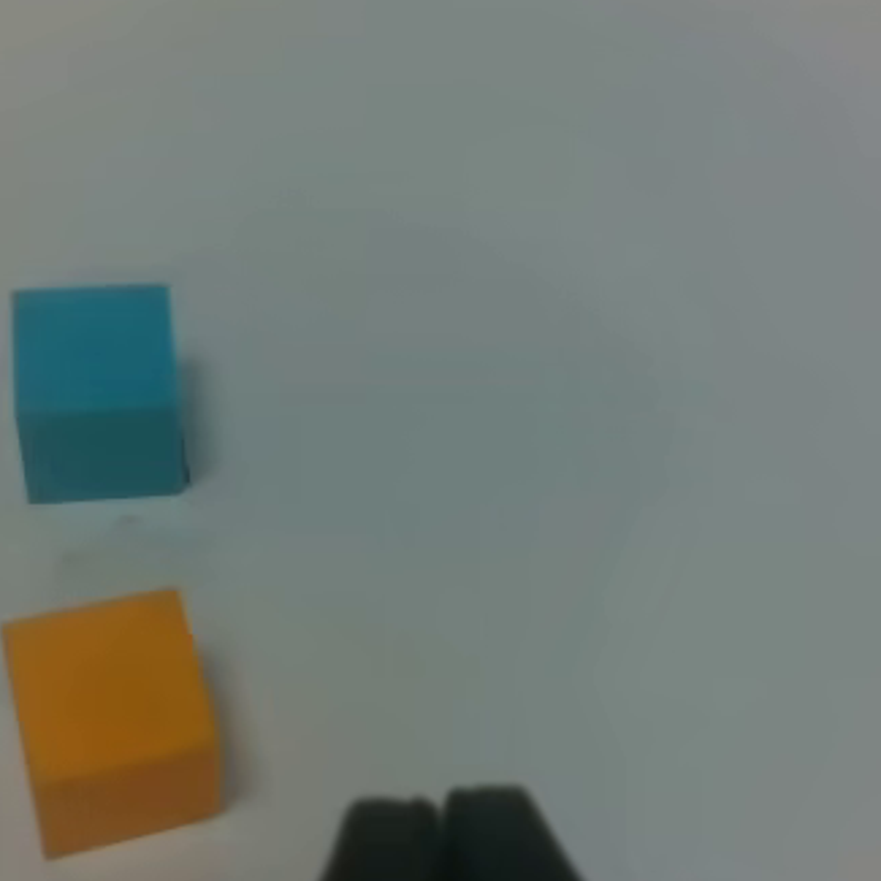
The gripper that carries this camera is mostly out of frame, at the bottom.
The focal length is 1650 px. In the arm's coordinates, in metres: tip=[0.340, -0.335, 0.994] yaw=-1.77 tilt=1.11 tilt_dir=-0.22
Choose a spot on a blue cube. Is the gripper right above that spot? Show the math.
Blue cube: pixel (98, 378)
Where the gripper would land: below the image
Gap right in the image ≈ -0.055 m
Gap up in the image ≈ 0.233 m
Image right, in the arm's axes = (cos(yaw), sin(yaw)) = (cos(-1.77), sin(-1.77)) = (-0.198, -0.980)
Image up, in the arm's axes = (-sin(yaw), cos(yaw)) = (0.980, -0.198)
Move = gap right × image right + gap up × image up = -0.055 × (-0.198, -0.980) + 0.233 × (0.980, -0.198) = (0.239, 0.008) m
New position = tip + move = (0.340, -0.335) + (0.239, 0.008) = (0.579, -0.327) m
Length of the move = √(0.239² + 0.008²) = 0.239 m
Lined up (within 0.02 m)? 0.239 ≥ 0.02, so no
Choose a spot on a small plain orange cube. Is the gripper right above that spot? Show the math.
Small plain orange cube: pixel (123, 746)
Where the gripper would land: below the image
Gap right in the image ≈ -0.040 m
Gap up in the image ≈ 0.130 m
Image right, in the arm's axes = (cos(yaw), sin(yaw)) = (cos(-1.77), sin(-1.77)) = (-0.198, -0.980)
Image up, in the arm's axes = (-sin(yaw), cos(yaw)) = (0.980, -0.198)
Move = gap right × image right + gap up × image up = -0.040 × (-0.198, -0.980) + 0.130 × (0.980, -0.198) = (0.135, 0.013) m
New position = tip + move = (0.340, -0.335) + (0.135, 0.013) = (0.475, -0.322) m
Length of the move = √(0.135² + 0.013²) = 0.136 m
Lined up (within 0.02 m)? 0.136 ≥ 0.02, so no
